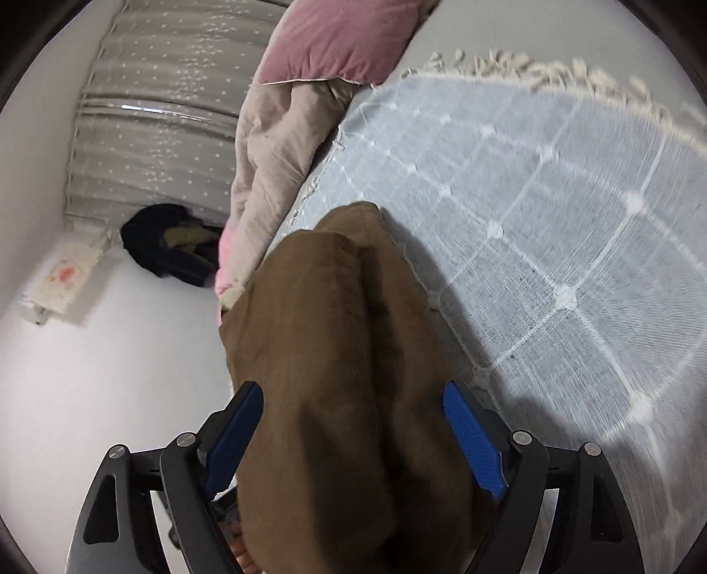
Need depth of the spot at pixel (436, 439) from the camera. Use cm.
12.1 centimeters
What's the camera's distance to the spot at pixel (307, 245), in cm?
19.5 centimeters
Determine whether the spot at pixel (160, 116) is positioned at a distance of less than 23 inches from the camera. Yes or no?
no
